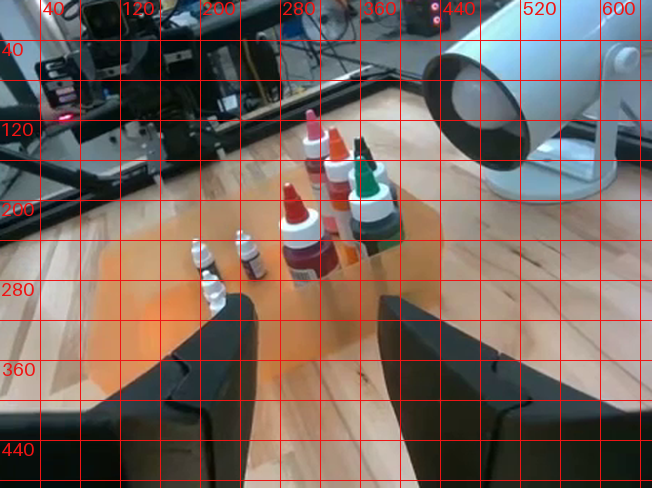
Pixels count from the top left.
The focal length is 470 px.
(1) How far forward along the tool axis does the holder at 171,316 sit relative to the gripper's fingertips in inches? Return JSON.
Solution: {"result_in": 10.9}
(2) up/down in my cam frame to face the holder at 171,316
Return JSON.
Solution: {"result": "down"}
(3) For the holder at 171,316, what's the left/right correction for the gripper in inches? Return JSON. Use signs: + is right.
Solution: {"right_in": -4.1}
